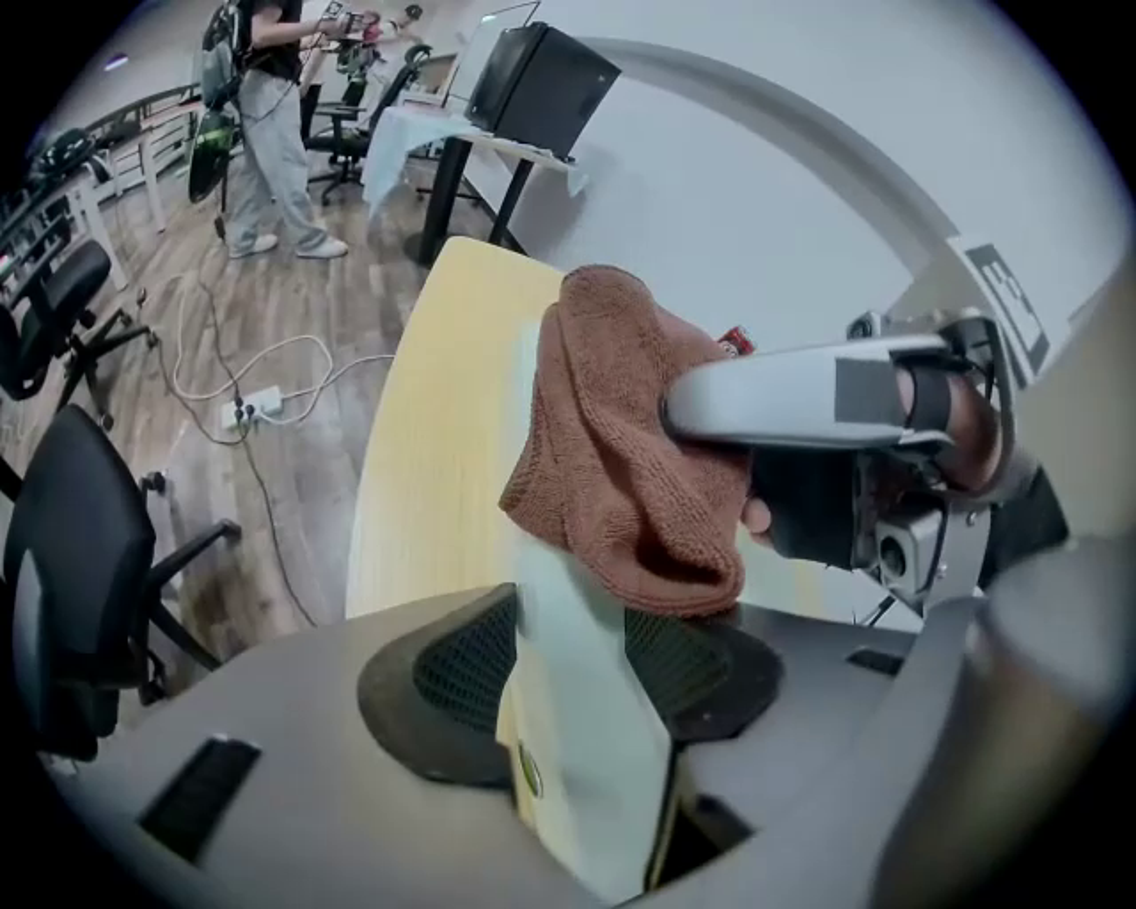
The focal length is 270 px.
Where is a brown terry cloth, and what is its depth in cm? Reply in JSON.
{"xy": [661, 503], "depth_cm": 8.5}
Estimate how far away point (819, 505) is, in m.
0.09
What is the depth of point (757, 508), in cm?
10.6
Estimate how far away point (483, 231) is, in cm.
163.5
